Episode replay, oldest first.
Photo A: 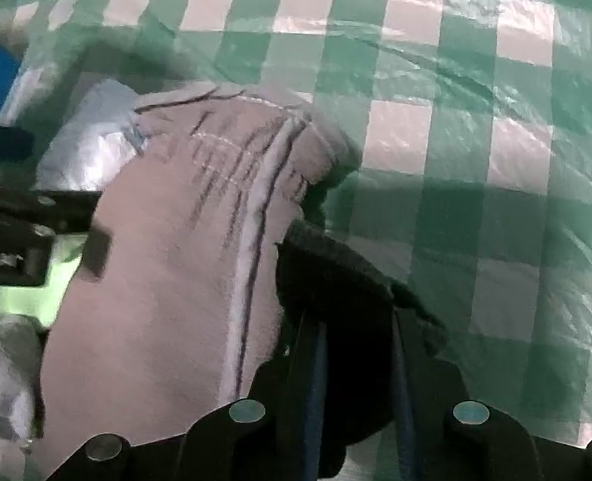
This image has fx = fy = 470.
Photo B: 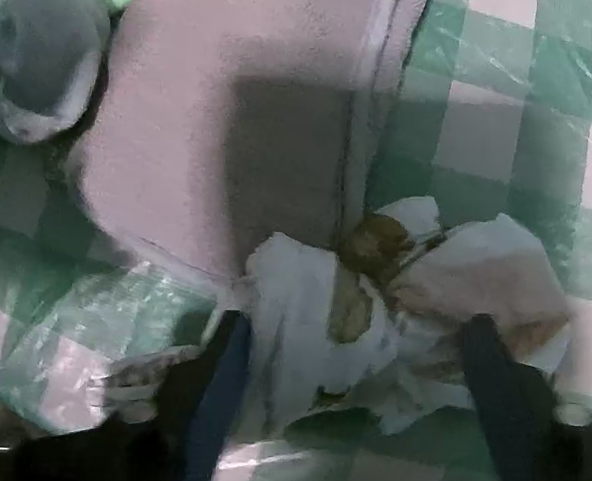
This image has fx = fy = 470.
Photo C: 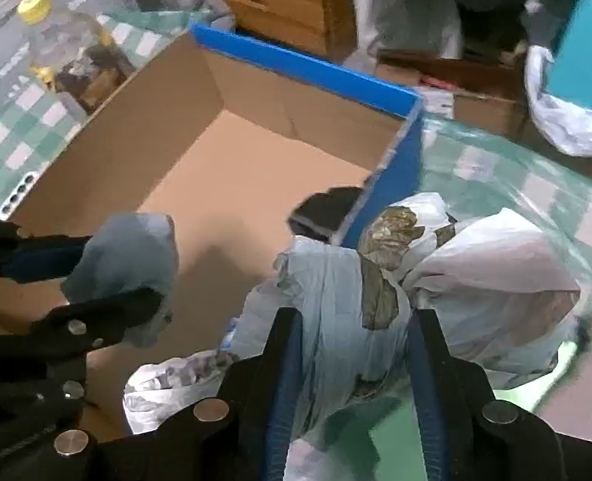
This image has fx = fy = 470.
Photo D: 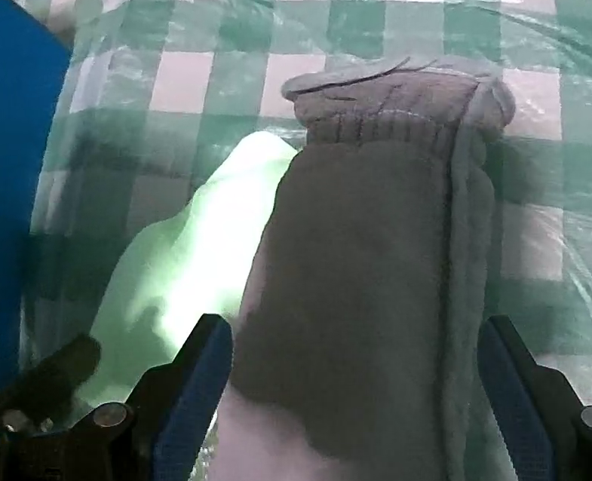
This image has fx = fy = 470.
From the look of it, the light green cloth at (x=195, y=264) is 197 millimetres from the camera.
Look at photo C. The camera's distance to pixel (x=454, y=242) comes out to 139 millimetres.
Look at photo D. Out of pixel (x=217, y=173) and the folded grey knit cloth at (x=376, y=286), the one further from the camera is pixel (x=217, y=173).
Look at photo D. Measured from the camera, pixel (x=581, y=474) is 59 millimetres away.
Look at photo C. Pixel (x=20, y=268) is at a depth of 171 millimetres.
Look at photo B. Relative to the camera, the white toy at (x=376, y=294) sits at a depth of 124 millimetres.
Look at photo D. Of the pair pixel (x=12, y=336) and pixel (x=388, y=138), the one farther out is pixel (x=12, y=336).
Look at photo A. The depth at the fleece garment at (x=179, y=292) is 166 millimetres.
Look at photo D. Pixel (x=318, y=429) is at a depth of 162 millimetres.
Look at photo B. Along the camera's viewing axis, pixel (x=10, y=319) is 170 millimetres out.
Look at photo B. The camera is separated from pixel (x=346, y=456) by 142 millimetres.
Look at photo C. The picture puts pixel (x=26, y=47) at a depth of 545 millimetres.
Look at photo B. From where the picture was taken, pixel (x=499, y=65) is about 161 millimetres away.
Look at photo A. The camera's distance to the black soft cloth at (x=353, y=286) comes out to 117 millimetres.
